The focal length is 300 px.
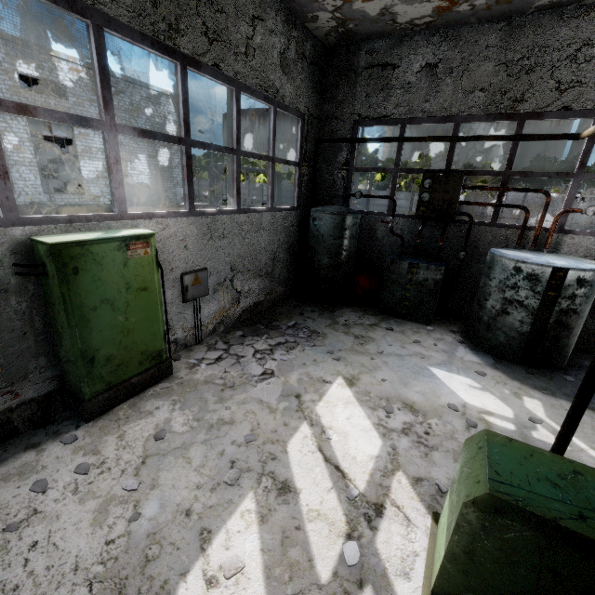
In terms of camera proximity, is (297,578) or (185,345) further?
(185,345)

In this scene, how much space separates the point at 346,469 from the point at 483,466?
181 cm

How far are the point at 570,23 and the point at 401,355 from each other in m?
7.44

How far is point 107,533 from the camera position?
286 cm

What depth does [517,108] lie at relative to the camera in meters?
6.64

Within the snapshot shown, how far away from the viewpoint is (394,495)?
3.38 metres

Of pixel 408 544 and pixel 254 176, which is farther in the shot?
pixel 254 176

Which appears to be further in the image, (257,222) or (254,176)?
(254,176)

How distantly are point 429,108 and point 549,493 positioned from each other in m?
8.25

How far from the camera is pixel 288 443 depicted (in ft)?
13.1

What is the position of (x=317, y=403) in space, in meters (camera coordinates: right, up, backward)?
(0.32, -1.70, -4.78)

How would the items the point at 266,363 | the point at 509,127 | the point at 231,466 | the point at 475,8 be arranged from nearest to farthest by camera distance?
the point at 231,466 < the point at 266,363 < the point at 475,8 < the point at 509,127

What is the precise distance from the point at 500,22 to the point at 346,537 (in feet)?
32.1

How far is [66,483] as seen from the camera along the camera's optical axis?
329cm

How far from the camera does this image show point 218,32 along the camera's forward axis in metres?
5.12

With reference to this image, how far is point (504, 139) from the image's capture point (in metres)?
6.40

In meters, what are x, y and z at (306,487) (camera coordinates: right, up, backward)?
(0.10, -2.18, -3.41)

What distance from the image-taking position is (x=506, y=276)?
614cm

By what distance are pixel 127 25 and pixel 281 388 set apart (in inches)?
221

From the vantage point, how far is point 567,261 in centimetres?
600

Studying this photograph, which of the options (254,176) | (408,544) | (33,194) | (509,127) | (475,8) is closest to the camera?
(408,544)

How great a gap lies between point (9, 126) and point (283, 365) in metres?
26.9

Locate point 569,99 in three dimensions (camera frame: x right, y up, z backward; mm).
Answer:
(5677, 4144, -6211)
